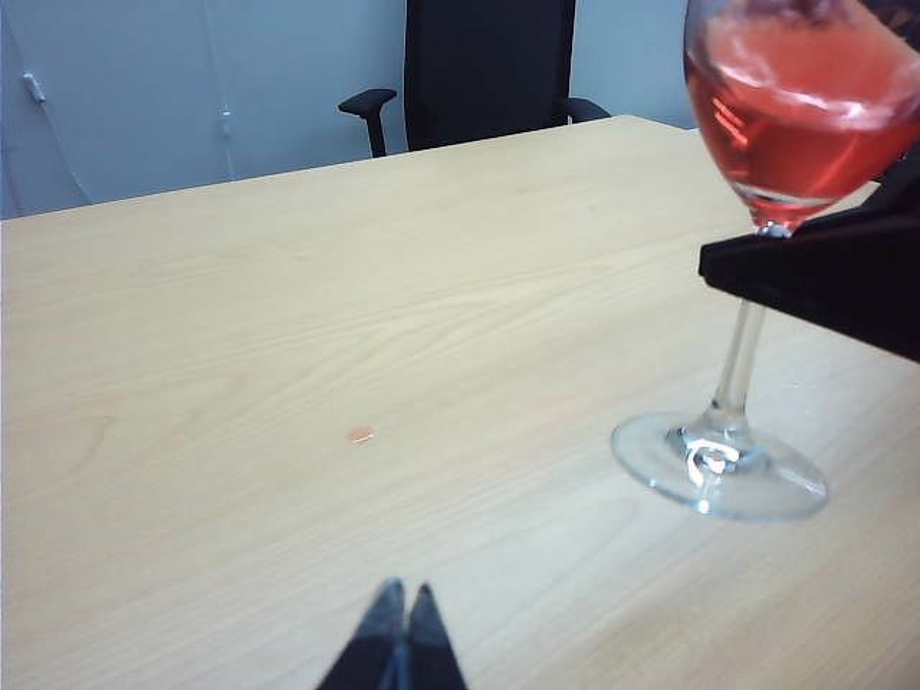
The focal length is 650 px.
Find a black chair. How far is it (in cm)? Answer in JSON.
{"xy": [490, 65], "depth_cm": 172.1}
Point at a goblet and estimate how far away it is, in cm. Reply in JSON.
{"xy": [797, 127], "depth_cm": 16.8}
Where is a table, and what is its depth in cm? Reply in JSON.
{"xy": [288, 316], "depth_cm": 44.8}
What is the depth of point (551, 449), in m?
0.33
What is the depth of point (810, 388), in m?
0.38
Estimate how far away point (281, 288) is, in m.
0.48
